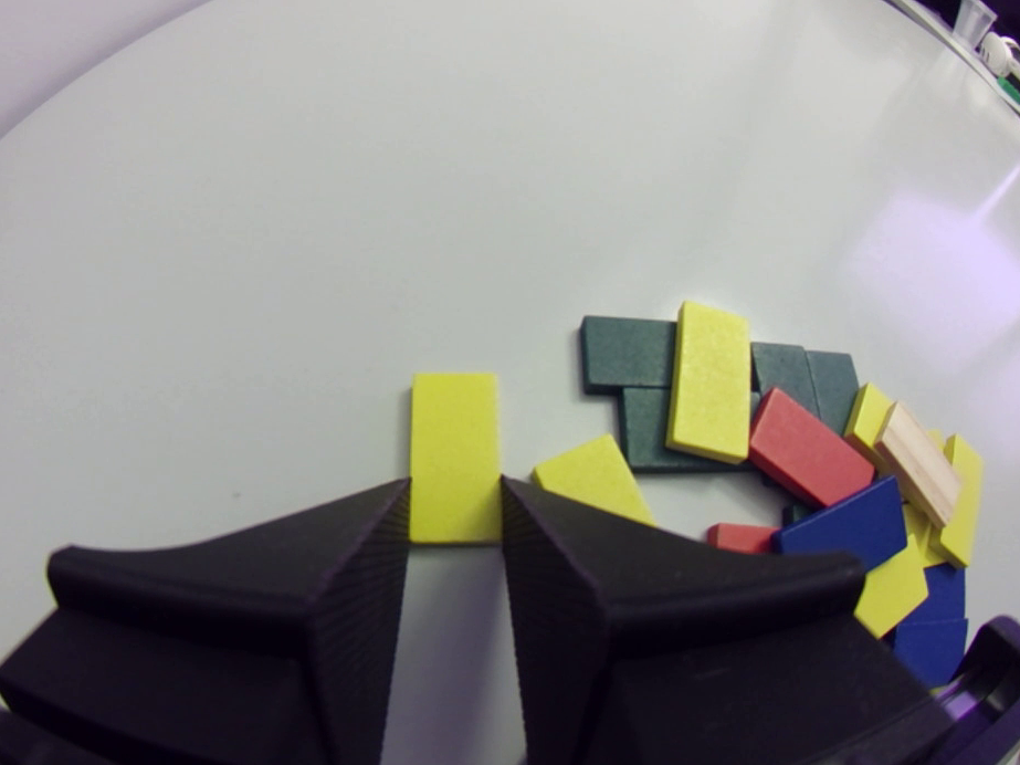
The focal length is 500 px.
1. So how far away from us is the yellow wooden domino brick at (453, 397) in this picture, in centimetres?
About 12.9 cm.
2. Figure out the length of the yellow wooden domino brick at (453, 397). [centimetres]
About 4.2 cm.
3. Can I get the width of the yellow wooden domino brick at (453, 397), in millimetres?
About 23 mm.
